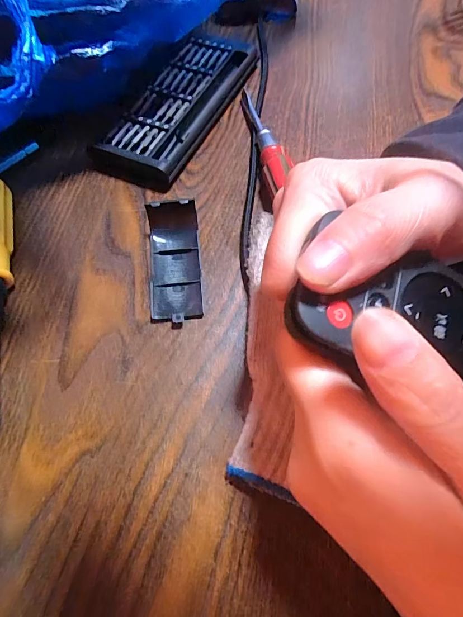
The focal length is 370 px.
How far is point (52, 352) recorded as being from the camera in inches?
7.83

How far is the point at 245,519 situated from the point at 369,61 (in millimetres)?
349

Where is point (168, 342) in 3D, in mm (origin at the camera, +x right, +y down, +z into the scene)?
(-34, 18, 200)

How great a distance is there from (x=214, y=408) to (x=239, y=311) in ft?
0.18

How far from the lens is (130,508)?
0.16m

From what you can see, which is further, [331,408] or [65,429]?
[65,429]

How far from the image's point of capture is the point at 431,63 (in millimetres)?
303

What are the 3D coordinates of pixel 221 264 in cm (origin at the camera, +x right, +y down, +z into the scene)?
(-0.6, -2.7, 22.3)

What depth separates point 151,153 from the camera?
9.77 inches

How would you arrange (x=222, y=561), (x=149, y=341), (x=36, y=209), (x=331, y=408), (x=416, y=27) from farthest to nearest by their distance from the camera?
(x=416, y=27)
(x=36, y=209)
(x=149, y=341)
(x=222, y=561)
(x=331, y=408)

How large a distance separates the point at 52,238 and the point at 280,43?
0.26 m

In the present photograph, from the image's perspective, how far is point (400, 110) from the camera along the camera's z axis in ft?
0.92

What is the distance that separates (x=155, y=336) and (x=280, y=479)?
0.10m

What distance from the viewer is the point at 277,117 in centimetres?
28.0

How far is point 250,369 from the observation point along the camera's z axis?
181 mm

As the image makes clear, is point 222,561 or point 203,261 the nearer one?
point 222,561

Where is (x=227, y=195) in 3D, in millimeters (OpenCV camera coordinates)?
(-3, -76, 247)

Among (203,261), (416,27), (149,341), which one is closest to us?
(149,341)

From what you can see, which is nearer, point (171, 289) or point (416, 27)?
point (171, 289)

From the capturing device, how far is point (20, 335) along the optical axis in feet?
0.67

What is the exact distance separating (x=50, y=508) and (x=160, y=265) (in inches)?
5.28

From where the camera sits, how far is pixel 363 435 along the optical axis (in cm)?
9.2

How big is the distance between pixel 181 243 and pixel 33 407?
0.389ft
